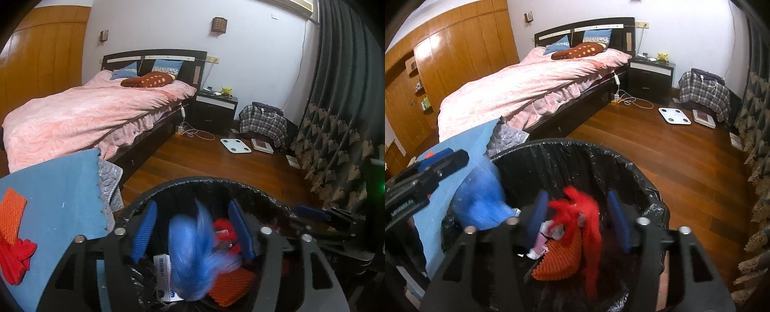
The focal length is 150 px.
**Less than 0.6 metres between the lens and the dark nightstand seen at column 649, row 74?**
No

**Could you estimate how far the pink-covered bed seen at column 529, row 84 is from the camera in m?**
0.779

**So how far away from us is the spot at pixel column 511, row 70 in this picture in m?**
1.373

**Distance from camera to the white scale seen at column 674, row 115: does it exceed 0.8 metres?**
Yes

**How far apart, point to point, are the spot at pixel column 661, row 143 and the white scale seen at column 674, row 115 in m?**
0.507

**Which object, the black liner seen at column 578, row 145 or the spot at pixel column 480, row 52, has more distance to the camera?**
spot at pixel column 480, row 52

